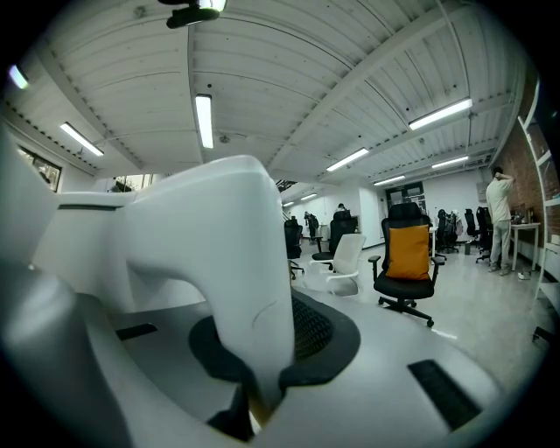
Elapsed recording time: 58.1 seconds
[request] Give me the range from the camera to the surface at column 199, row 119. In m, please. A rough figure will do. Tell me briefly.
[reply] Along the camera's viewing axis, the surface at column 199, row 119 is 1.4 m out.
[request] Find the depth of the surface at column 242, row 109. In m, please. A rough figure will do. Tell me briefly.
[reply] The camera sees the surface at column 242, row 109 at a depth of 1.7 m.
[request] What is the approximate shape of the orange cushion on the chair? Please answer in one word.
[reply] Square
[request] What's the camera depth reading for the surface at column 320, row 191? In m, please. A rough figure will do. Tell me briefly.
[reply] Measured from the camera, the surface at column 320, row 191 is 4.6 m away.
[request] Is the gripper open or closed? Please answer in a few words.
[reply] It cannot be clearly determined.
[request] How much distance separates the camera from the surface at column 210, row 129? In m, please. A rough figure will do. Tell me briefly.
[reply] The camera is separated from the surface at column 210, row 129 by 1.7 m.
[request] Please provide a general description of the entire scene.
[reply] The photo shows a spacious indoor room with a pale ceiling and several long light fixtures, seen through a wide-angle lens. Office chairs stand on the light floor, one of them holding an orange cushion, and a person in light clothing stands on the right. Large white and black parts of the equipment fill the foreground.
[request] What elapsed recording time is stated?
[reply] The stated elapsed recording time is 58.1 seconds.
